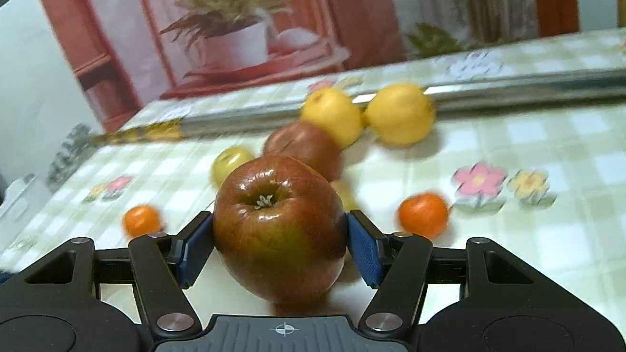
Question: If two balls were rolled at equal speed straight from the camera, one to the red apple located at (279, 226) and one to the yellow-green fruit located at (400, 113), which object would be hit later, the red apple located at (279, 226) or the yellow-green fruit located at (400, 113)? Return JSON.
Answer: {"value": "the yellow-green fruit"}

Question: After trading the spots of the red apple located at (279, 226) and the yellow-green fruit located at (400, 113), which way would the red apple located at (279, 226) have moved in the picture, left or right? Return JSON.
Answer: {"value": "right"}

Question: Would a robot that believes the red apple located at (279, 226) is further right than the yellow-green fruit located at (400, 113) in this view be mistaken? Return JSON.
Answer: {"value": "yes"}

